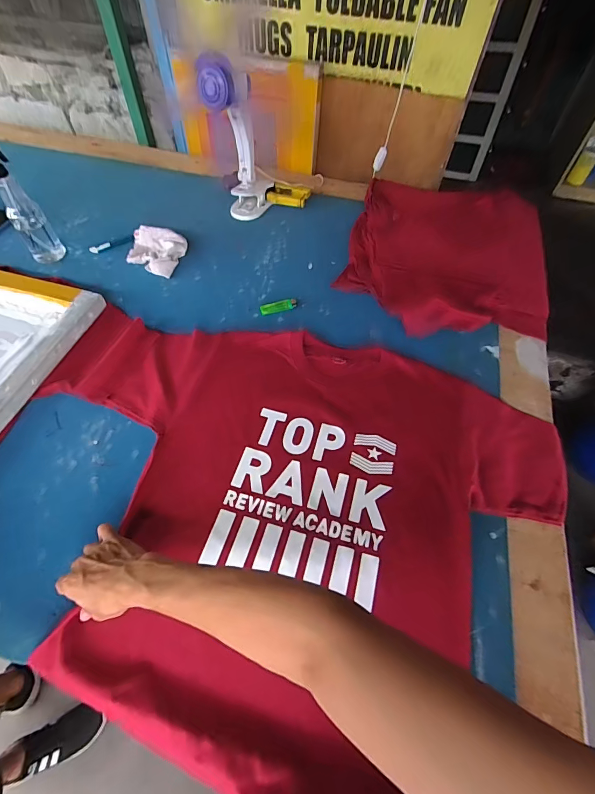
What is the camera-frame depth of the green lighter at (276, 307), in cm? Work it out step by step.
Edge pixels: (259, 311), (297, 303)
True size parallel to the image plane ≈ 8.2 cm
Size in pixels = √((297 − 259)² + (311 − 303)²) = 39 px
Focal length ≈ 370 px
Distance from the camera = focal length × true size ÷ size in pixels = 370 × 8.2 ÷ 39 = 77.8 cm
